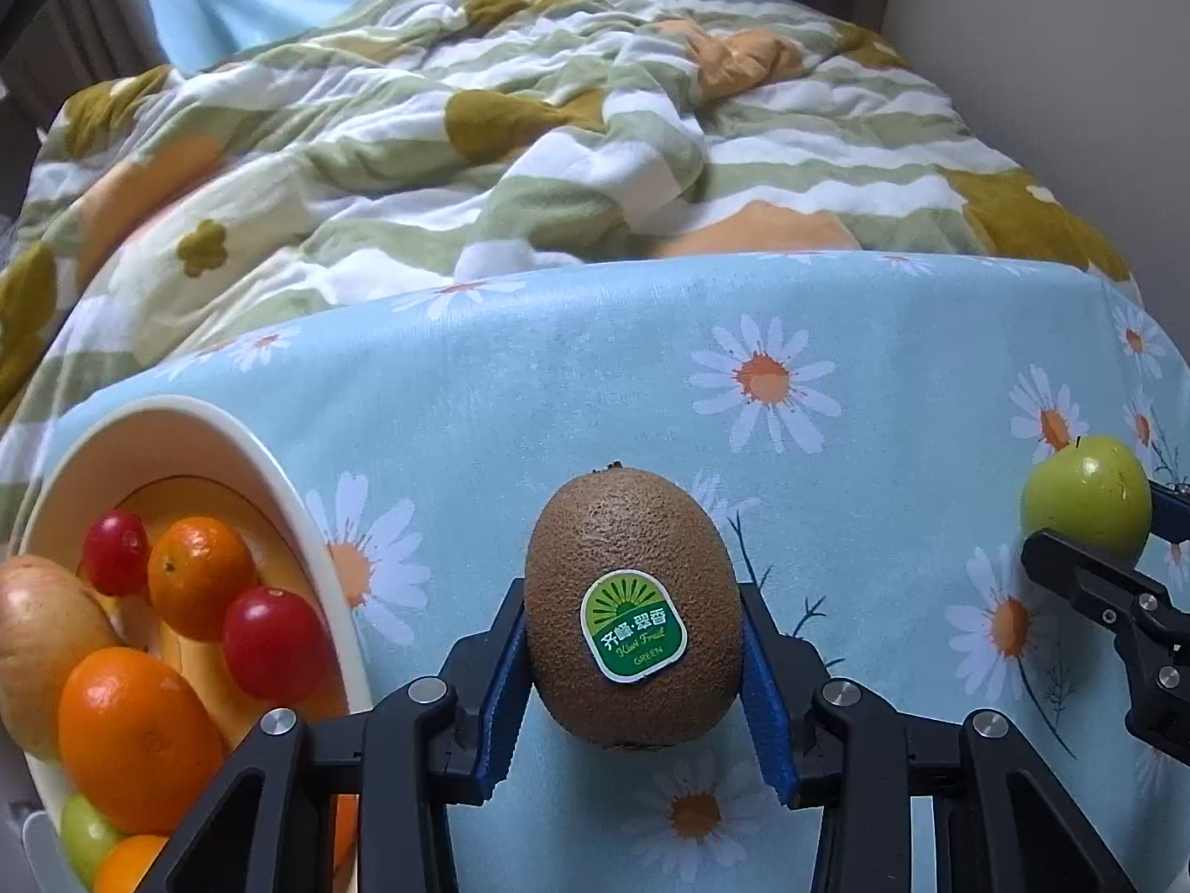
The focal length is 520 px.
Exchanging the brown kiwi with the large orange at <199, 568>, does the brown kiwi travel toward the image's left or right side? Answer: left
If this shot were displayed mirrored, like a selfie preview, is the brown kiwi on the right or left of the large orange at <199, 568>? Answer: left
